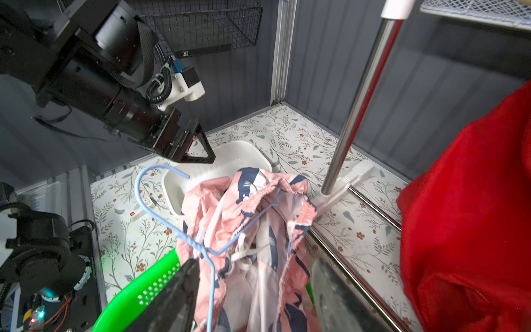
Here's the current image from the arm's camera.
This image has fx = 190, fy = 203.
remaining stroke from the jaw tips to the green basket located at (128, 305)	8 cm
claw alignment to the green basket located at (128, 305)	17 cm to the left, 18 cm down
